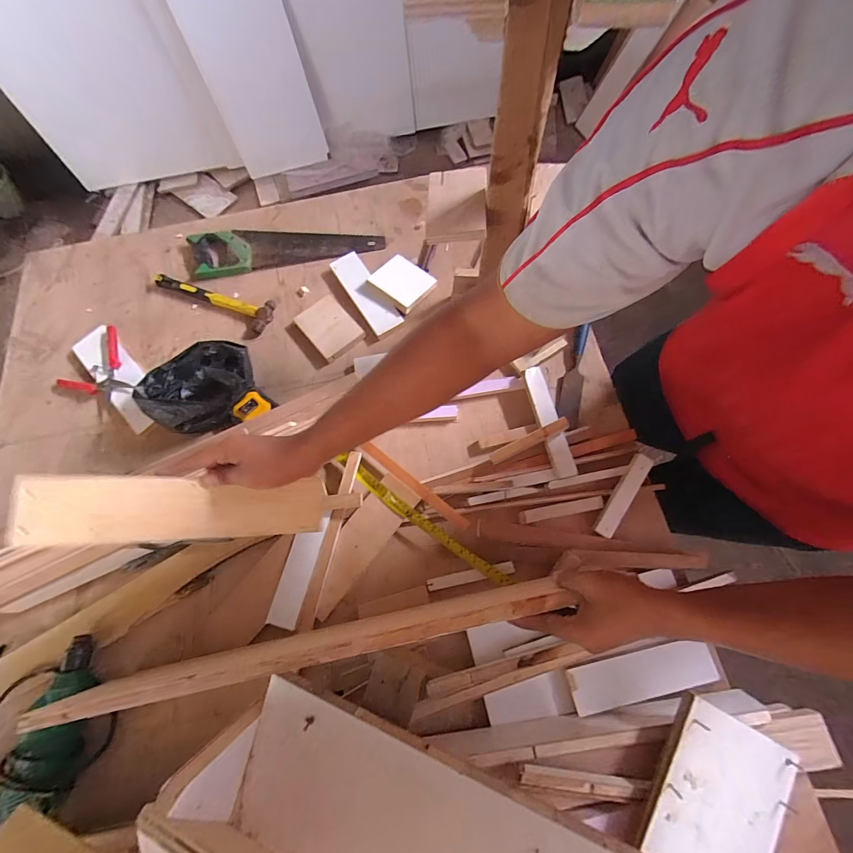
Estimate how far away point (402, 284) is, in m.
0.750
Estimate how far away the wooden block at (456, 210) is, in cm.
51.8
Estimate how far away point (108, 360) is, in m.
0.738
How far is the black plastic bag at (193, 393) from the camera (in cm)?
68.9
